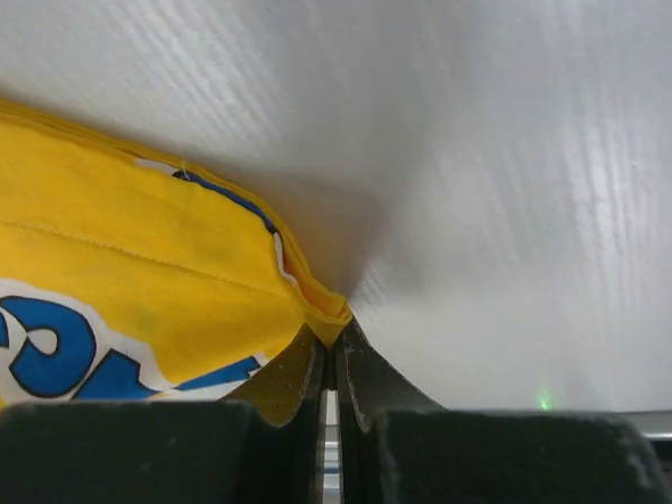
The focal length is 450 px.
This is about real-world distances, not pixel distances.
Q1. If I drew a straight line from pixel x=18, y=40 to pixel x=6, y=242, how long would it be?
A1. 55 mm

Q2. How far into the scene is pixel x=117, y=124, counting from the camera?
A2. 105 mm

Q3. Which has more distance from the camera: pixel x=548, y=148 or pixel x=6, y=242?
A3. Pixel x=6, y=242

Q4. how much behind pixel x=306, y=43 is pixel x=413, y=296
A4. 62 mm

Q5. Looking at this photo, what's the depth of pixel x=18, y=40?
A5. 91 mm

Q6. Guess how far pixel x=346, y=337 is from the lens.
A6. 112 mm

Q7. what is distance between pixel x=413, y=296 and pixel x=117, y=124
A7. 98 mm

